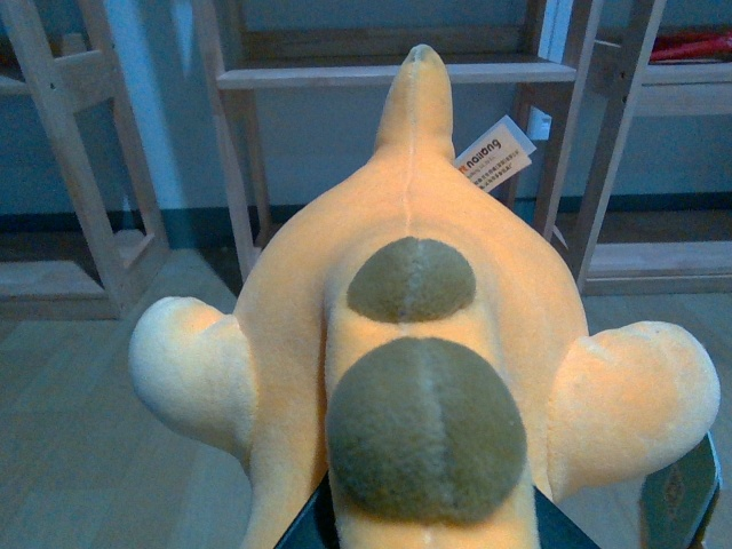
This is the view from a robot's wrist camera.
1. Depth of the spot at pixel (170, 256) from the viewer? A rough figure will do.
1.24 m
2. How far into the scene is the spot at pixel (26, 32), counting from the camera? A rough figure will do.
0.76 m
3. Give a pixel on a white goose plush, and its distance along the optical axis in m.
This photo doesn't show any white goose plush.
